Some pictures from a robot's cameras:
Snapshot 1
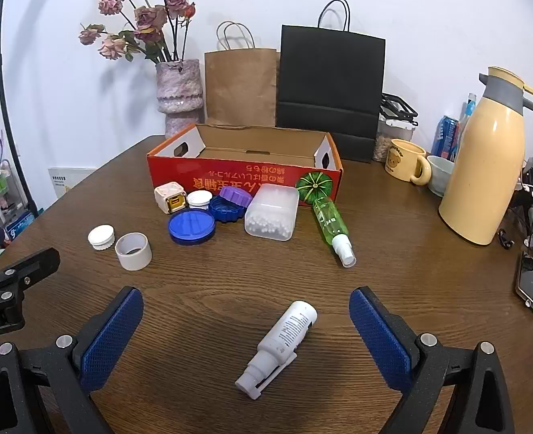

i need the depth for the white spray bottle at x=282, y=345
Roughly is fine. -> Around 18 cm.
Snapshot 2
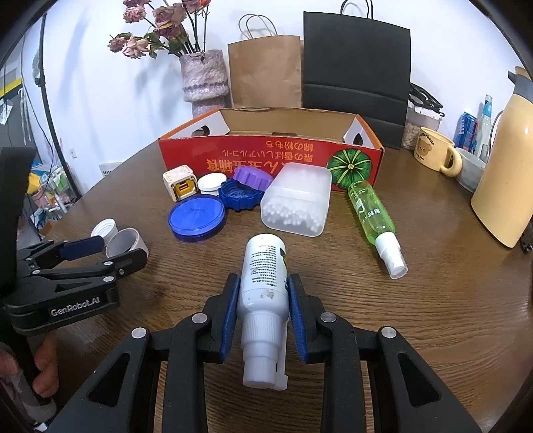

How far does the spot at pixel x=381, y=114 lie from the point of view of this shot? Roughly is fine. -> Its depth is about 36 cm.
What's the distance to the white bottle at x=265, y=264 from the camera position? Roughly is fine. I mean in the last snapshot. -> Somewhere near 11 cm.
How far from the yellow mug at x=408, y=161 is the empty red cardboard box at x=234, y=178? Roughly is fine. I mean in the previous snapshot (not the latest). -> Estimated: 40 cm.
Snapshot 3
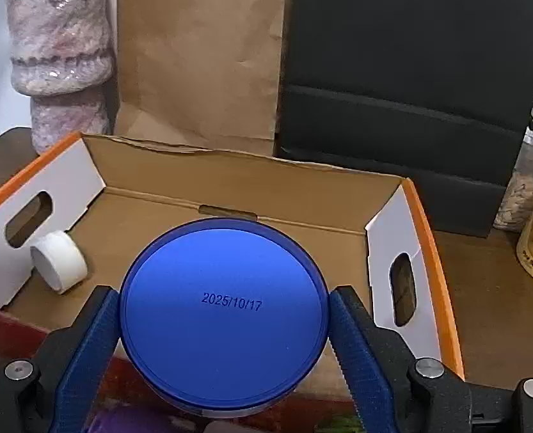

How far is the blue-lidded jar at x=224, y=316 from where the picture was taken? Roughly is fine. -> Close to 11 cm.
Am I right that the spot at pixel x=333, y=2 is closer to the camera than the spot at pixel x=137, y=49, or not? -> Yes.
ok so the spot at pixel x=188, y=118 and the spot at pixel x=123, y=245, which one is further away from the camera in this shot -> The farther one is the spot at pixel x=188, y=118.
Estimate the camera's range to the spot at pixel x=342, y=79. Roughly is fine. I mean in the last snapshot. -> 34 cm.
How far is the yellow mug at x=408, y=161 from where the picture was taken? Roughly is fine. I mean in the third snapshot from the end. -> Depth: 49 cm.
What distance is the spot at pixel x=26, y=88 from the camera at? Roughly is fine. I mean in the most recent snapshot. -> Maybe 37 cm.
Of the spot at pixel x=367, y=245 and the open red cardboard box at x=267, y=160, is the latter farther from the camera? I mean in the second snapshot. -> Yes.
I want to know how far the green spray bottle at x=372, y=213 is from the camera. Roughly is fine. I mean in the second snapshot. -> The green spray bottle at x=372, y=213 sits about 18 cm away.
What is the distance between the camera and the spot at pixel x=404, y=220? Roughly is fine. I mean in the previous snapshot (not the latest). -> I'd say 21 cm.
